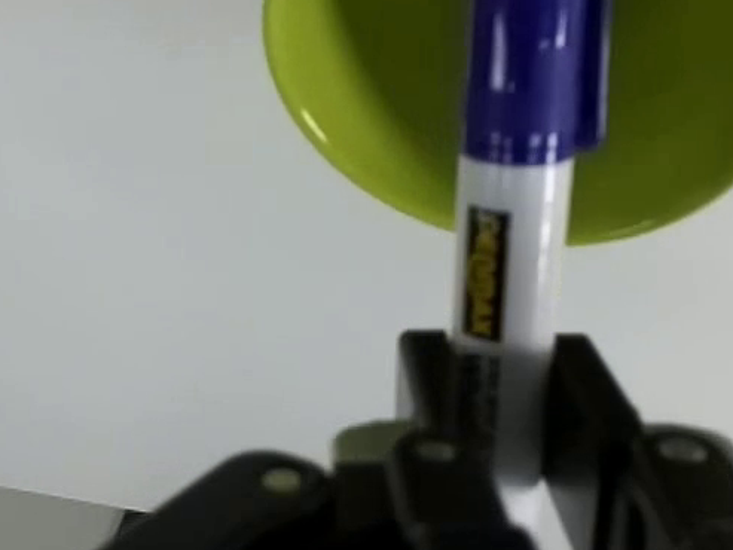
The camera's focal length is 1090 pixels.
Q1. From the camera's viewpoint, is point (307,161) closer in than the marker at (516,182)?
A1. No

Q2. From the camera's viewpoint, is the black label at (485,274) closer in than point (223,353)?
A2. Yes

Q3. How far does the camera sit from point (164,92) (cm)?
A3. The depth is 34.1 cm.

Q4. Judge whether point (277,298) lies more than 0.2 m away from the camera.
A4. Yes

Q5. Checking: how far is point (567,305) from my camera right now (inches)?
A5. 14.7 in, roughly.

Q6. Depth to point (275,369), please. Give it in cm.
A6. It's 45.4 cm away.

